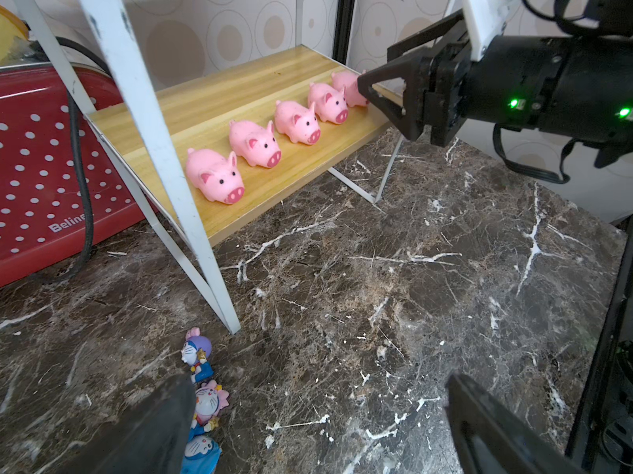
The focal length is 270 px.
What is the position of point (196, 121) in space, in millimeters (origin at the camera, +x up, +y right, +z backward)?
(109, -120, -268)

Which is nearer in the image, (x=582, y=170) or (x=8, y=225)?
(x=8, y=225)

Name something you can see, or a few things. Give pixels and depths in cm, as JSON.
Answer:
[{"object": "white metal rack leg", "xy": [172, 185], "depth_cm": 14.2}]

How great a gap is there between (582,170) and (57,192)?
83.3 centimetres

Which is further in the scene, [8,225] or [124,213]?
[124,213]

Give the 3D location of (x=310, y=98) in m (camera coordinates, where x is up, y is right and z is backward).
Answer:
(0.135, -0.006, -0.276)

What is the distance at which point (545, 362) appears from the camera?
12.56 inches

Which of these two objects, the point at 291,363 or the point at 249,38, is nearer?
the point at 291,363

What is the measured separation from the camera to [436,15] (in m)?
0.554

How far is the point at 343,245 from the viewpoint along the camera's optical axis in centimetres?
39.4

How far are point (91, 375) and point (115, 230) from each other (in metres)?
0.170

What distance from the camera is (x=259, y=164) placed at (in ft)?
0.744

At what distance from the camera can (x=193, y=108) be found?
0.281 metres

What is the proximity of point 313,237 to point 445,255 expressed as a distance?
200 mm

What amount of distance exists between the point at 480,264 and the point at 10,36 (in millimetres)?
586

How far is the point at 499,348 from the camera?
0.325 metres

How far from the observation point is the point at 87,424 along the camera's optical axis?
255 millimetres

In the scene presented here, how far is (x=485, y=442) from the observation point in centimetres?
7.4
